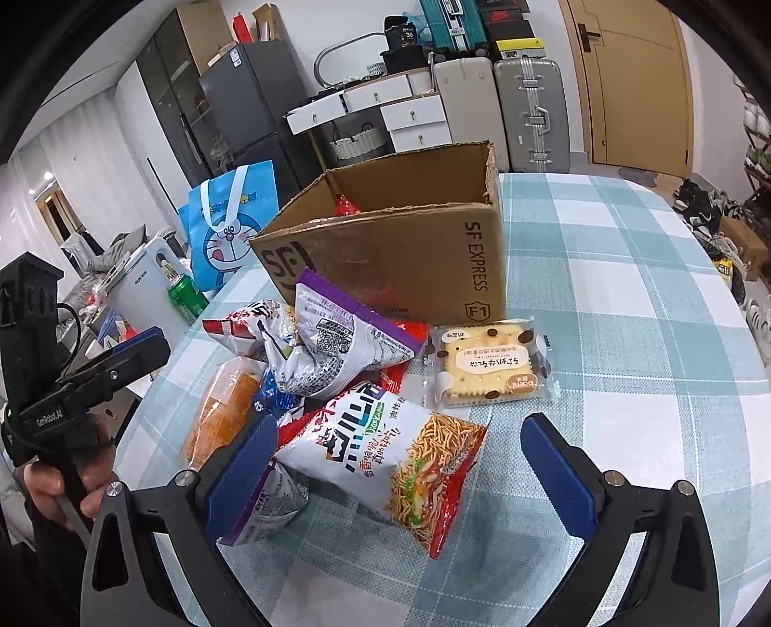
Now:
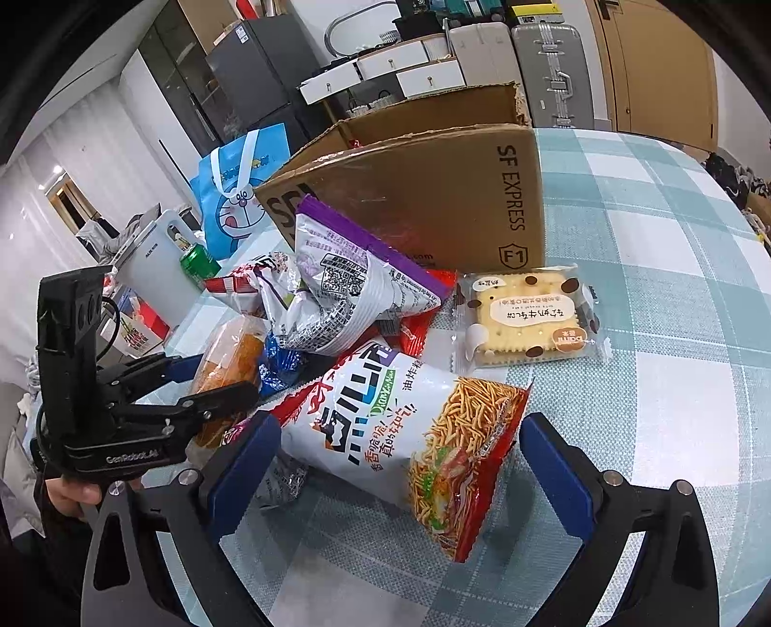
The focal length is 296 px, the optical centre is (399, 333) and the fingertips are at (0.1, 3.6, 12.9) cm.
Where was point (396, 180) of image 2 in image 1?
[378, 246]
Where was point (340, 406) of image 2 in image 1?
[340, 426]
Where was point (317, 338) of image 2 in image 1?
[312, 386]
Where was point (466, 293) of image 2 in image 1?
[436, 343]
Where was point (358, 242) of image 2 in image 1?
[346, 307]
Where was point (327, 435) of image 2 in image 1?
[328, 449]
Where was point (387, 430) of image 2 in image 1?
[378, 445]
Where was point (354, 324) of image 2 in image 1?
[343, 376]
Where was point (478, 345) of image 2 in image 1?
[445, 390]
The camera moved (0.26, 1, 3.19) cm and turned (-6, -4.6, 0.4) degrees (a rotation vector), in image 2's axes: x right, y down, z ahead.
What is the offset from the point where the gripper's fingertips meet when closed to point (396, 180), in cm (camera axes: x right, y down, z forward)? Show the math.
Match in image 1: (378, 246)
Lens distortion: too large to triangulate
Depth by eye ≈ 15.5 cm
Right of the camera ≈ -0.2 cm
Down from the camera ≈ -8.8 cm
From the fingertips = (right, down, depth) - fingertips = (-0.2, -8.8, 15.5) - (0.1, 3.6, 12.9) = (-0.3, -12.4, 2.6) cm
Would the fingertips close on that exact spot? no
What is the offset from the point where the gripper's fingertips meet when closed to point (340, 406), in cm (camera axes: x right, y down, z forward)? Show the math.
Match in image 1: (340, 426)
Lens distortion: too large to triangulate
Depth by eye ≈ 11.6 cm
Right of the camera = (x - centre x) * depth / focal length = (340 - 399) * 11.6 / 296 = -2.3 cm
Down from the camera = (y - centre y) * depth / focal length = (406 - 333) * 11.6 / 296 = 2.9 cm
From the fingertips = (right, down, depth) - fingertips = (-2.3, 2.9, 11.6) - (0.1, 3.6, 12.9) = (-2.4, -0.7, -1.3) cm
Would the fingertips close on that exact spot? maybe
